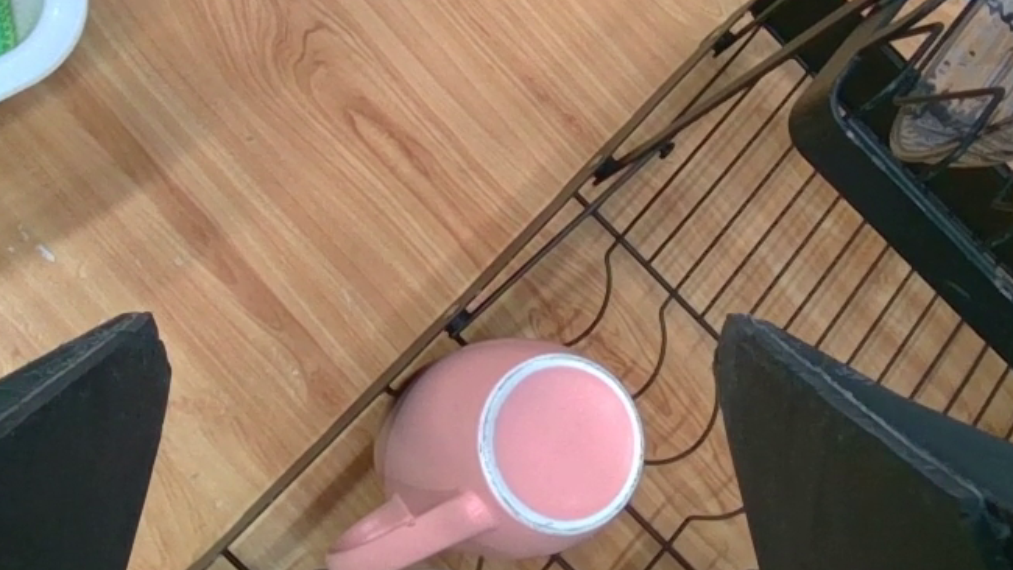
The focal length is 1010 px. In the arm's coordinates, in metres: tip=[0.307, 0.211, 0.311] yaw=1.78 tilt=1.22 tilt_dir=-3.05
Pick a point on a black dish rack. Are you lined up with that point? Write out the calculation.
Black dish rack: pixel (719, 215)
Going straight down, the gripper lands at: (242, 478)
Gap right in the image: about 0.229 m
Gap up in the image: about 0.132 m
Image right, in the arm's axes = (cos(yaw), sin(yaw)) = (cos(1.78), sin(1.78)) = (-0.208, 0.978)
Image up, in the arm's axes = (-sin(yaw), cos(yaw)) = (-0.978, -0.208)
Move = gap right * image right + gap up * image up = 0.229 * (-0.208, 0.978) + 0.132 * (-0.978, -0.208) = (-0.177, 0.197) m
New position = tip + move = (0.307, 0.211) + (-0.177, 0.197) = (0.130, 0.408) m
Distance to move = sqrt((-0.177)^2 + 0.197^2) = 0.265 m
Lined up (within 0.02 m)? 0.265 >= 0.02, so no
